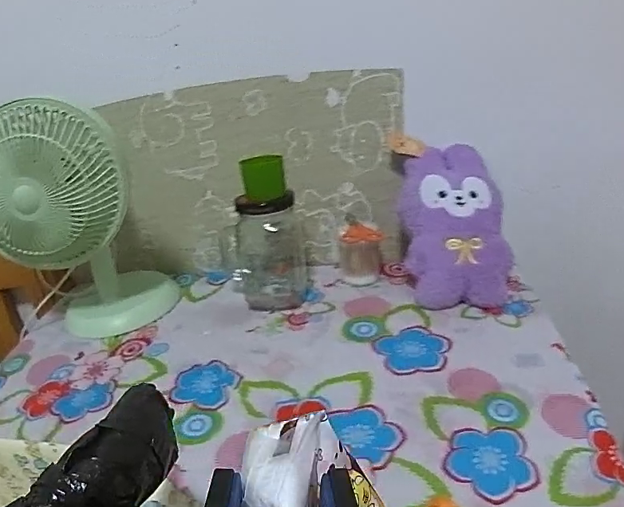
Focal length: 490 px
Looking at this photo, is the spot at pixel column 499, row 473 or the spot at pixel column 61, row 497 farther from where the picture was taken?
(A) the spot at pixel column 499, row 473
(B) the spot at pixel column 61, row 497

A

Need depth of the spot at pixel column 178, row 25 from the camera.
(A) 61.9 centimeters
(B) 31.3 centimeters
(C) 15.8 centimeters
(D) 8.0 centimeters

A

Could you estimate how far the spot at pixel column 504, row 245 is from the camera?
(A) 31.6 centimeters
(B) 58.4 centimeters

B

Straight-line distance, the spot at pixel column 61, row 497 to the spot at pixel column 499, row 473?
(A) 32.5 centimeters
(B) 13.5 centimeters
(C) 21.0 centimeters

A

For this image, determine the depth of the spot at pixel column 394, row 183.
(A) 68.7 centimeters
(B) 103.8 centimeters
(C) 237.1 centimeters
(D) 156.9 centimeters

A

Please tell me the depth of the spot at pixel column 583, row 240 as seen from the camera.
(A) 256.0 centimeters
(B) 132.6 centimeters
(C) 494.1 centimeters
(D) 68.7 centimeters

D

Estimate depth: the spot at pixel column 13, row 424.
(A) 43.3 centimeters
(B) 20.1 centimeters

A

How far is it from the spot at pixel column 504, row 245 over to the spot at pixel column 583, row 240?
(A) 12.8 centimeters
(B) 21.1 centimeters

B

